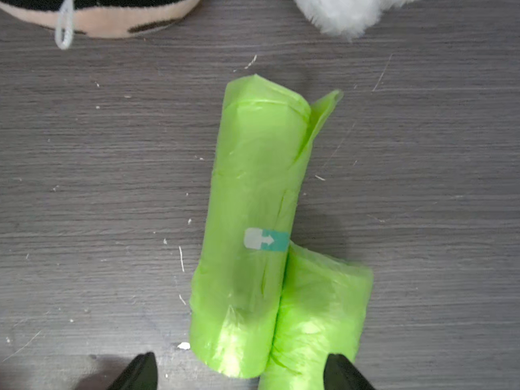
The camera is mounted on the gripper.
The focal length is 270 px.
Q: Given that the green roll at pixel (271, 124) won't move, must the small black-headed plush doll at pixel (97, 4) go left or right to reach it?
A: Right
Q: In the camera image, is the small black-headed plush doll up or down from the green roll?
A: Up
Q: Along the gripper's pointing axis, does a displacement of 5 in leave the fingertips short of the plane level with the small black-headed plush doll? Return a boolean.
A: False
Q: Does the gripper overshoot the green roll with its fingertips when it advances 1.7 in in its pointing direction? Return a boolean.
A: False
